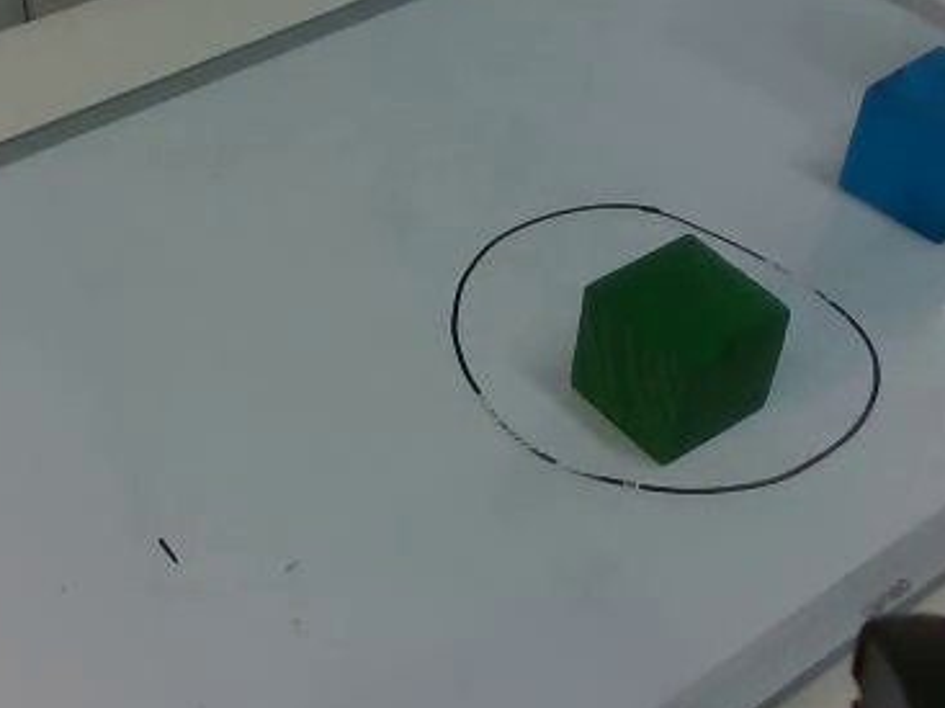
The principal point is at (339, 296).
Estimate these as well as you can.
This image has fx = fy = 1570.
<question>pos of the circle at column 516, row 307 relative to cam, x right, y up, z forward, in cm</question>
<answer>(6.6, -0.4, 58.9)</answer>
